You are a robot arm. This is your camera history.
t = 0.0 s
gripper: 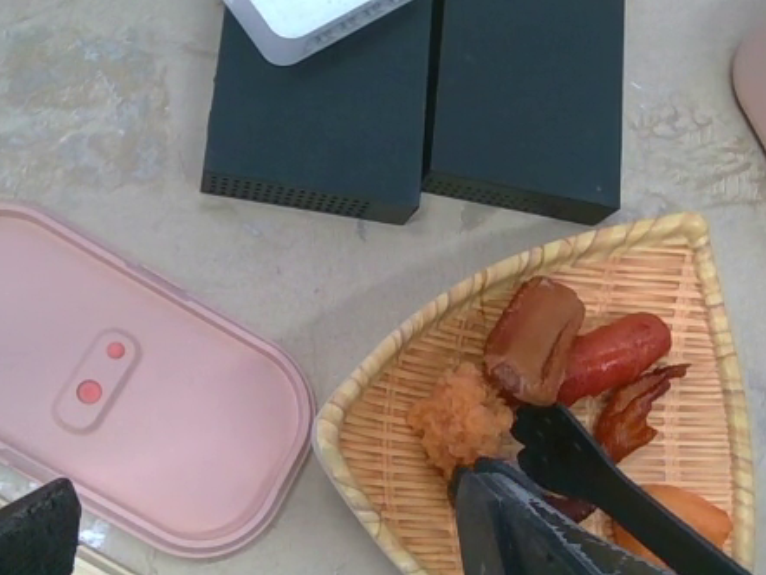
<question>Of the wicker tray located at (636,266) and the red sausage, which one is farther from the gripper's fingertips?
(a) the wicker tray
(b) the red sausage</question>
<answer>(a)</answer>
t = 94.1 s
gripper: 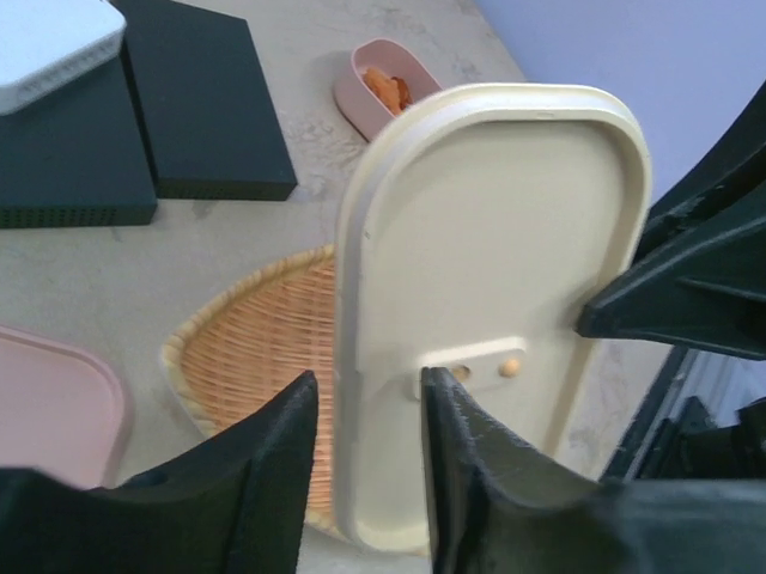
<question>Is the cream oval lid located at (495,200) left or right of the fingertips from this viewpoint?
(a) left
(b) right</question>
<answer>(b)</answer>
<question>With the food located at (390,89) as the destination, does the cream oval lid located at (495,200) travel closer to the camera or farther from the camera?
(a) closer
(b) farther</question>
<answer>(b)</answer>
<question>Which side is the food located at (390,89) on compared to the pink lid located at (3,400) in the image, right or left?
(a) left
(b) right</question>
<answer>(b)</answer>
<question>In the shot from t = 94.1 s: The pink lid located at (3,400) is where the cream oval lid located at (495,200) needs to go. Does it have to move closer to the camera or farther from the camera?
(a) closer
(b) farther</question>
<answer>(b)</answer>
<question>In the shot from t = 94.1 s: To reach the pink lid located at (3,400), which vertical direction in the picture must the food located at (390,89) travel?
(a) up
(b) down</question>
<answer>(b)</answer>
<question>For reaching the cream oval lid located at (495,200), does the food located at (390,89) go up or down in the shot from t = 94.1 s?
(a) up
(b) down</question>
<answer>(b)</answer>
